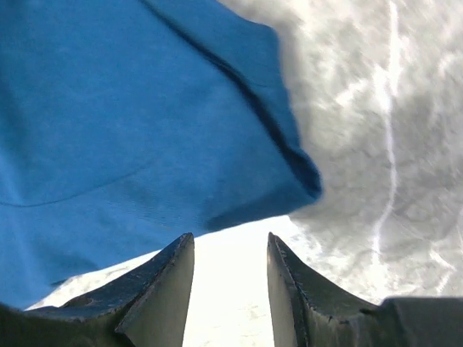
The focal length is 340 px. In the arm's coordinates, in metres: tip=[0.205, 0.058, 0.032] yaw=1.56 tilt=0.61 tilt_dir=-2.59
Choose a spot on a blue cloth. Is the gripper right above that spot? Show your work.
Blue cloth: pixel (129, 123)
Where the gripper would land: (248, 222)
Gap right in the picture ~ -0.063 m
Gap up in the picture ~ 0.047 m
Picture right, in the arm's axes = (cos(yaw), sin(yaw)) = (cos(1.56), sin(1.56)) = (0.011, 1.000)
Picture up, in the arm's axes = (-sin(yaw), cos(yaw)) = (-1.000, 0.011)
Move = gap right * picture right + gap up * picture up = -0.063 * (0.011, 1.000) + 0.047 * (-1.000, 0.011) = (-0.048, -0.062) m
New position = tip + move = (0.205, 0.058) + (-0.048, -0.062) = (0.157, -0.004) m
Length of the move = sqrt((-0.048)**2 + (-0.062)**2) = 0.078 m
Lined up (within 0.02 m)? 0.078 >= 0.02, so no
